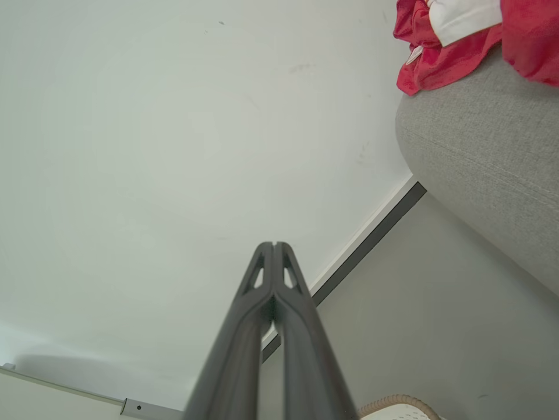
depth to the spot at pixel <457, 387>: 448 millimetres.
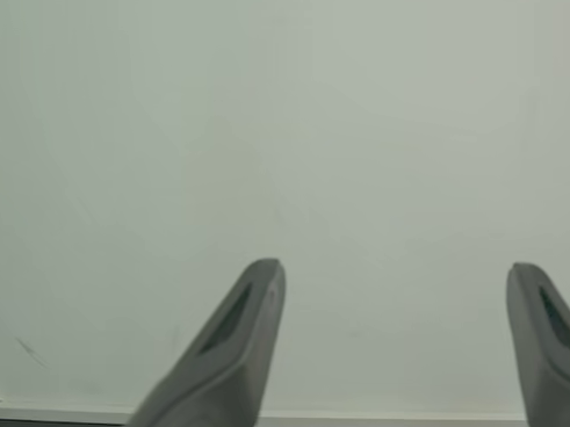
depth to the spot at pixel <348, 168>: 686 millimetres.
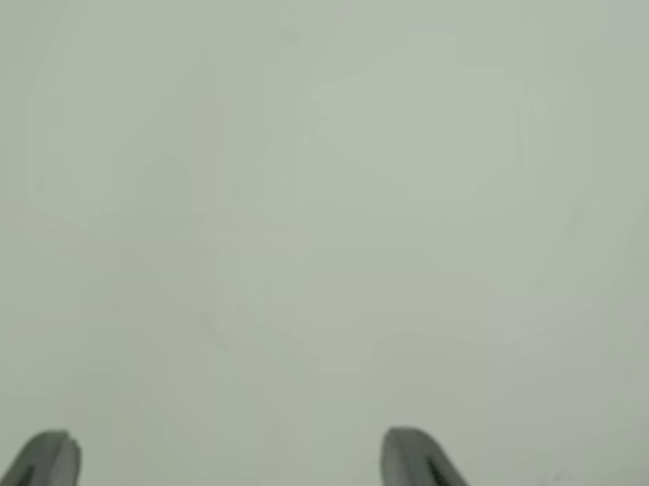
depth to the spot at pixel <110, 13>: 588 millimetres.
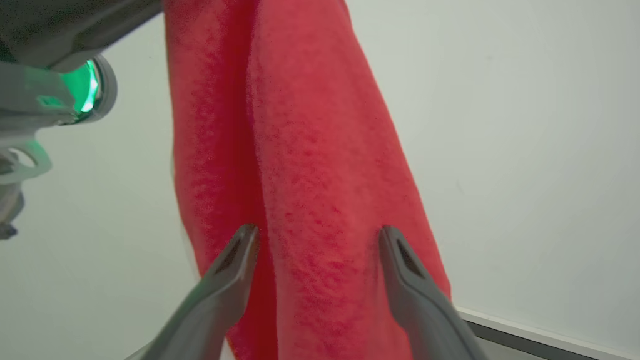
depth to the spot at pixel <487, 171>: 584 millimetres.
